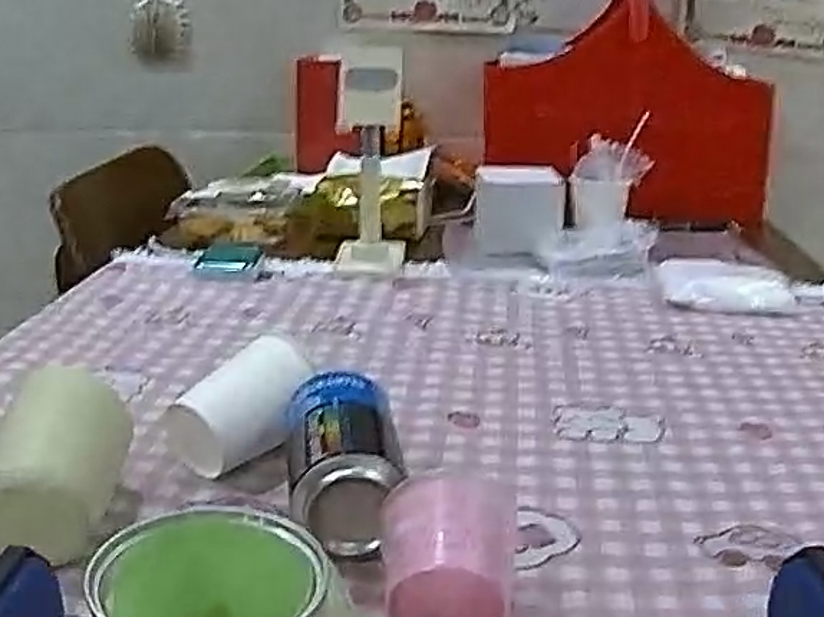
longest dimension the white paper cup @ (227, 418)
[cm] Answer: 10.4 centimeters
Compared to 3.9 centimeters, is the white paper cup @ (227, 418) wider? Answer: yep
What's farther from the viewpoint: the pink cup @ (451, 528) or the white paper cup @ (227, 418)? Answer: the white paper cup
